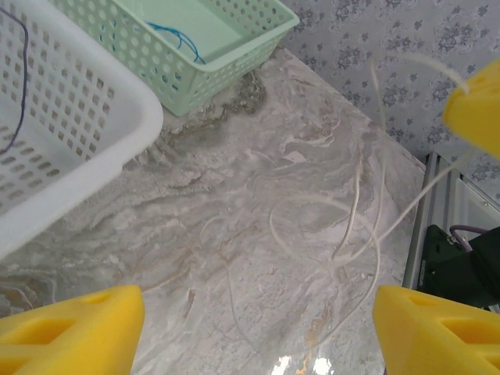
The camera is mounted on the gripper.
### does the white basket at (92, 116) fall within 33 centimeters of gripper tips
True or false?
True

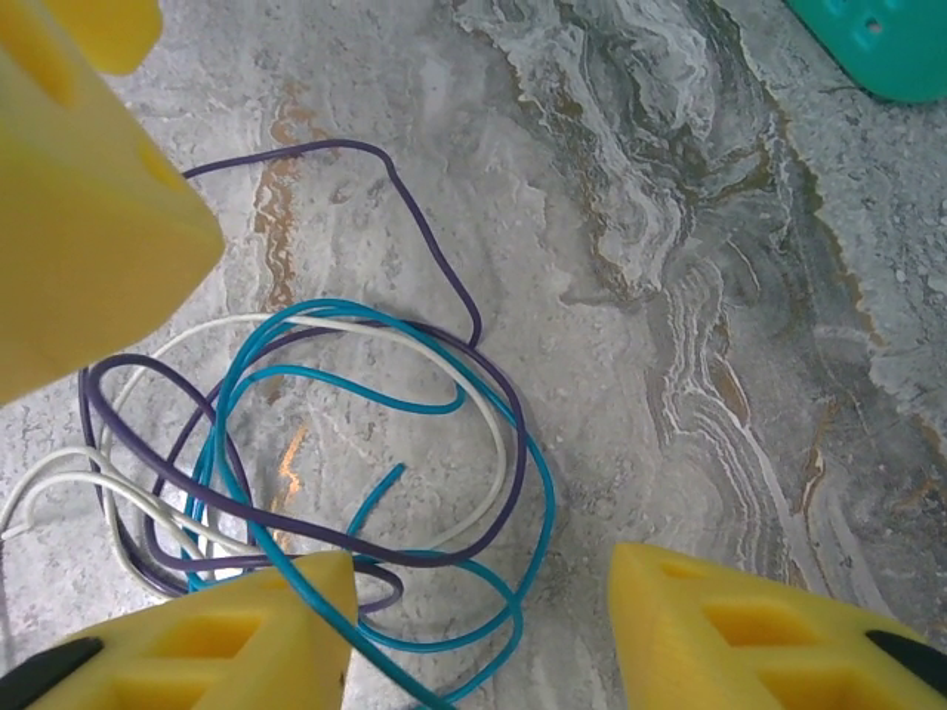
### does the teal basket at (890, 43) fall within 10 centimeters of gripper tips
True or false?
False

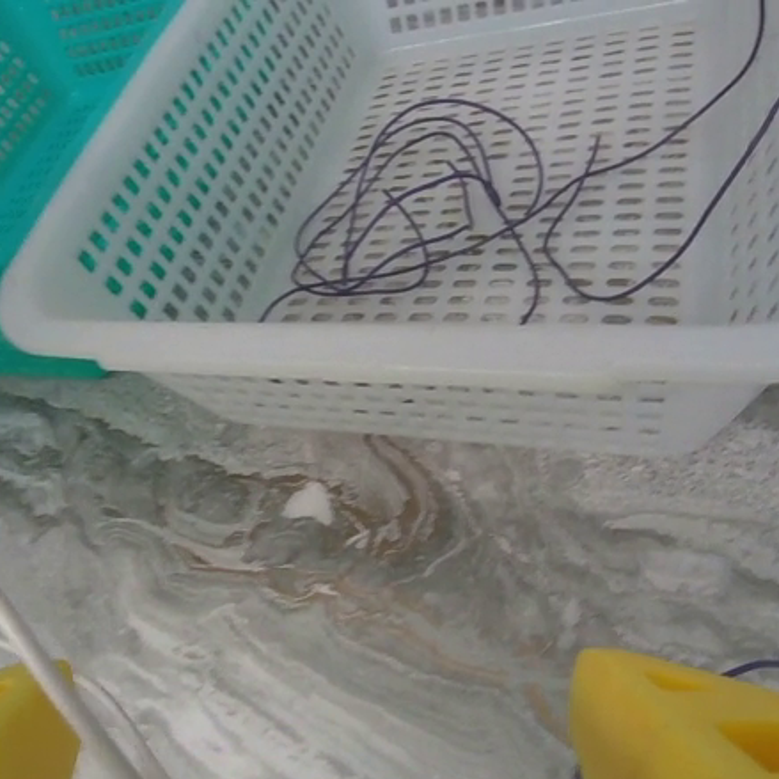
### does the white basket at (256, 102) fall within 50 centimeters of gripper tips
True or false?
True

